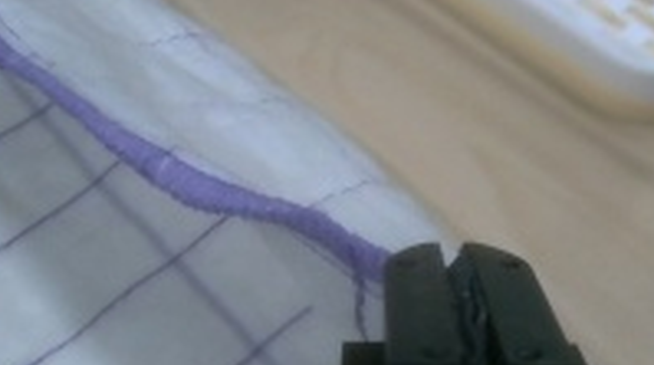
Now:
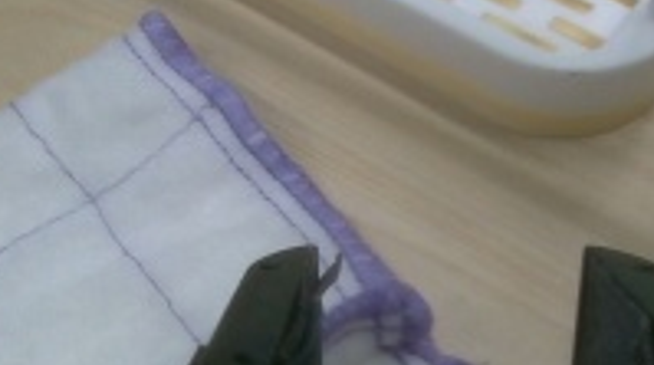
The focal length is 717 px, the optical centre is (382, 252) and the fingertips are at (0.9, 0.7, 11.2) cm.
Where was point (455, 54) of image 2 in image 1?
[575, 53]
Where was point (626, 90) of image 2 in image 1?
out of view
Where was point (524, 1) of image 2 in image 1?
[628, 25]
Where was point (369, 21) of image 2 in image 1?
[517, 24]
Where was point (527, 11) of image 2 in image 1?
[629, 32]
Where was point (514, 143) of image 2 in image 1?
[609, 122]
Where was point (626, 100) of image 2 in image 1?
out of view
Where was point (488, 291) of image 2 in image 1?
[575, 212]
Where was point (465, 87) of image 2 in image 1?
[578, 78]
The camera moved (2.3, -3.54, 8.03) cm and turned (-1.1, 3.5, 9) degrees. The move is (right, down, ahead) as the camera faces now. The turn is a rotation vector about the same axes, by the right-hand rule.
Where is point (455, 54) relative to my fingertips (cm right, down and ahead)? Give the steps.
Match in image 1: (575, 53)
Lens distortion: small
Without the rotation = (575, 53) rotated by (1.1, -3.5, -9) degrees = (496, 17)
Parallax in x = 496 - 455 = 41 px
Pixels from centre = 496 - 382 = 114 px
Depth = (focal length * move right - pixels from centre * move ahead) / parallax = (717 * 2.3 - 114 * 8.03) / 41 = (1649.1 - 915.42) / 41 = 733.68 / 41 = 17.9 cm
Right of the camera = (x - centre x) * depth / focal length = (455 - 382) * 17.9 / 717 = 1.8 cm
Down from the camera = (y - centre y) * depth / focal length = (54 - 252) * 17.9 / 717 = -4.9 cm
Offset = (right, down, depth) - fingertips = (1.8, -4.9, 17.9) - (0.9, 0.7, 11.2) = (0.9, -5.6, 6.7) cm
If I closed now, would that point be between the fingertips? no
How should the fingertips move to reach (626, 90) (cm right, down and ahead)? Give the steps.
Match in image 1: out of view, so can't triangulate
Estimated depth ≈ 16.8 cm
Right of the camera = (x - centre x) * depth / focal length = (626 - 382) * 16.8 / 717 = 5.7 cm
Down from the camera = (y - centre y) * depth / focal length = (90 - 252) * 16.8 / 717 = -3.8 cm
Offset = (right, down, depth) - fingertips = (5.7, -3.8, 16.8) - (0.9, 0.7, 11.2) = (4.8, -4.5, 5.6) cm
If I closed now, would that point be between the fingertips? no
